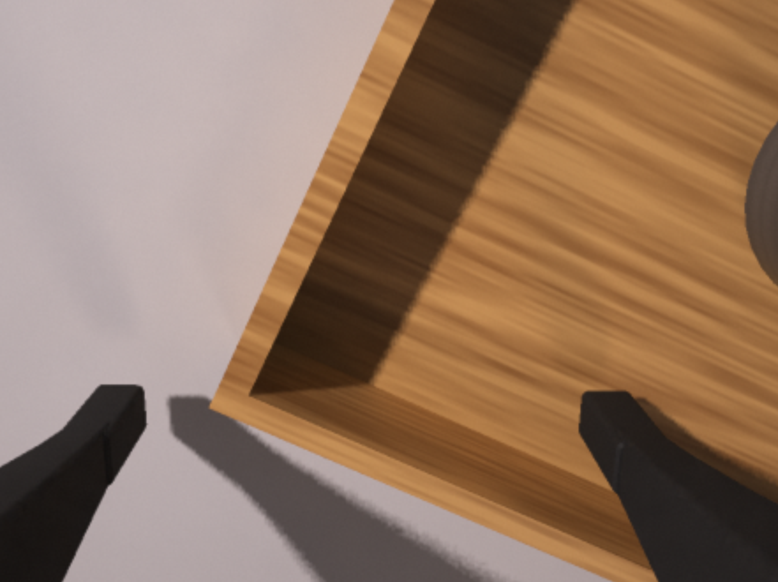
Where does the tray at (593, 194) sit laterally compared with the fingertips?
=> 1.7 inches to the right.
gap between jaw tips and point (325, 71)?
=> 2.5 inches.
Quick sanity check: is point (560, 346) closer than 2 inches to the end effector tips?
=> Yep.
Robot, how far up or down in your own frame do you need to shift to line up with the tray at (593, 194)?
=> 1.6 inches up.
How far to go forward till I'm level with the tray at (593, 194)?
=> 0.2 inches.
